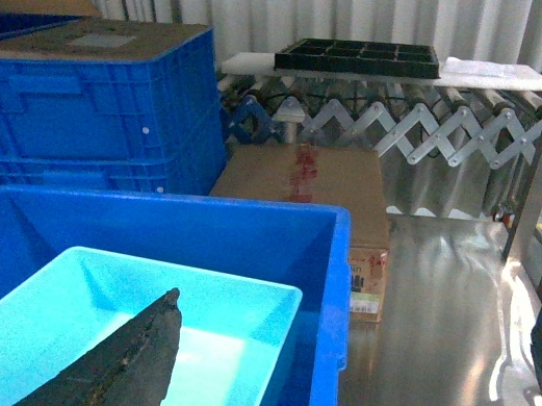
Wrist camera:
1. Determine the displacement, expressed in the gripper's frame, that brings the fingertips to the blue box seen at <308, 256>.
left 0.027m, down 0.243m and forward 0.362m
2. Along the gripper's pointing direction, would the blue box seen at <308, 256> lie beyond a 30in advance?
no
